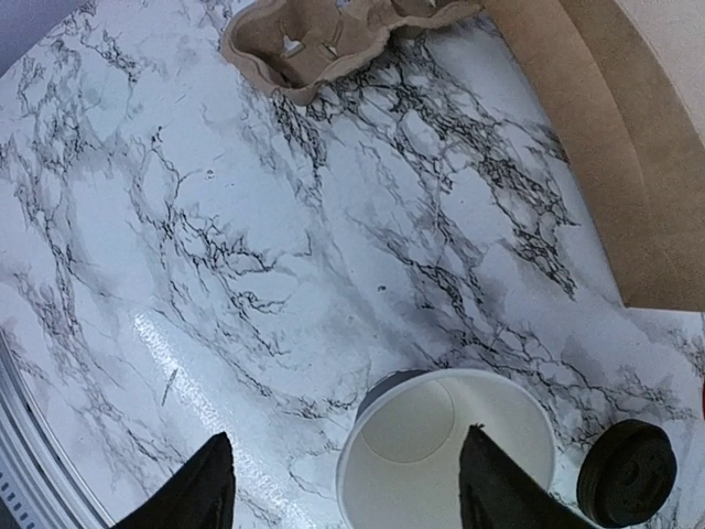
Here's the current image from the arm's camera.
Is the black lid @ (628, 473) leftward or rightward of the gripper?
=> right
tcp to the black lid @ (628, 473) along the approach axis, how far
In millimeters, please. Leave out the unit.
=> 44
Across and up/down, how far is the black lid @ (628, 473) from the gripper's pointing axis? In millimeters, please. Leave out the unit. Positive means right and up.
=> 209, -138
